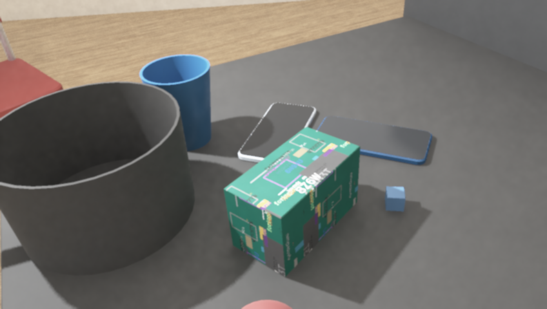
Would the pot at (89, 147) be farther from the viewpoint than the box at (293, 198)? True or false? Answer: true
nearer the camera? the phone at (380, 139) or the cube at (395, 198) Answer: cube
Quick one: pixel (297, 153) or pixel (99, 95), which is farther out from the camera? Answer: pixel (99, 95)
I'd like to know the distance between the box at (293, 198) and pixel (122, 176). Measure in millimeters. Answer: 153
Is it pixel (67, 295) or pixel (33, 102) that's closer to the camera? Answer: pixel (67, 295)
What's the z-distance of pixel (170, 239) from the camera? Measure in millimeters. Answer: 481
